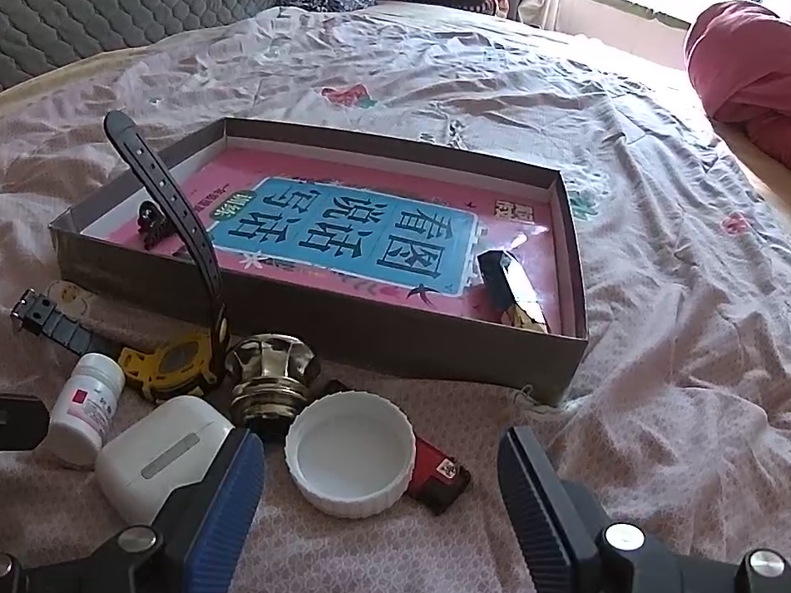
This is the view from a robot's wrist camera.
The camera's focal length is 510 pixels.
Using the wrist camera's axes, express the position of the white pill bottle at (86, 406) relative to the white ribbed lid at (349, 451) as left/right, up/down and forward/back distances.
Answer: Left: 10.9 cm / up: 1.5 cm / back: 1.1 cm.
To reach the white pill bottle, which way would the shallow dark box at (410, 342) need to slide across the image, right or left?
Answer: Left.
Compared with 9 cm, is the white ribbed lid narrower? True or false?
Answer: True.
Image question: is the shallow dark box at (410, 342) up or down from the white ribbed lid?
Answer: Up.
